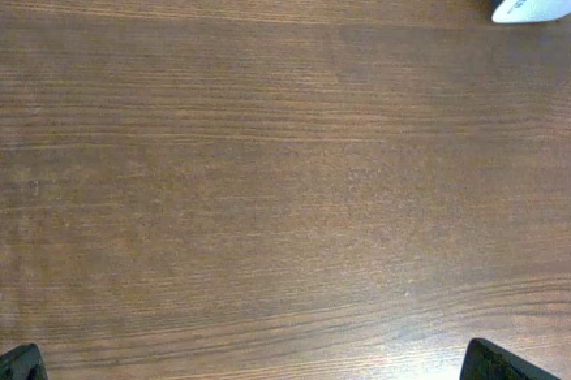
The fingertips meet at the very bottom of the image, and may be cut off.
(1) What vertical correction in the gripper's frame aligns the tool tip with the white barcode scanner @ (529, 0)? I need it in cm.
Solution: up by 8.1cm
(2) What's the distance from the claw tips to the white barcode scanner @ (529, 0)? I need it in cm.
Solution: 43.0cm
